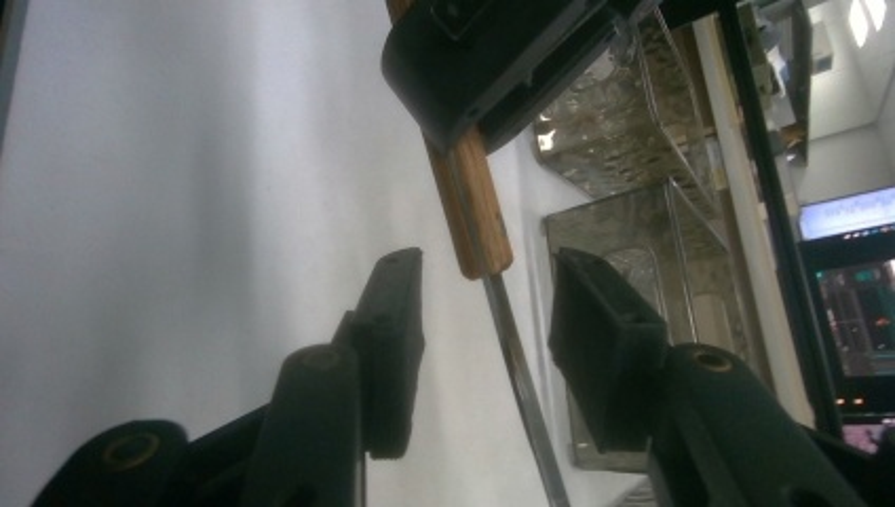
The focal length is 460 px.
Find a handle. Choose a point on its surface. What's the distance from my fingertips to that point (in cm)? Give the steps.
Where the fingertips would meet: pixel (483, 280), depth: about 11.2 cm
Handle: pixel (471, 180), depth: about 9.4 cm
Forward = object depth - fingertip depth = 9.4 - 11.2 = -1.8 cm
Right of the fingertips: about -0.4 cm
Down from the fingertips: about -2.1 cm
Distance = sqrt(forward^2 + right^2 + down^2) = sqrt((-1.8)^2 + (-0.4)^2 + (-2.1)^2) = 2.8 cm
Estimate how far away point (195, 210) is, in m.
0.118
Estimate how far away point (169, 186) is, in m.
0.114
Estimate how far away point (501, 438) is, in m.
0.206
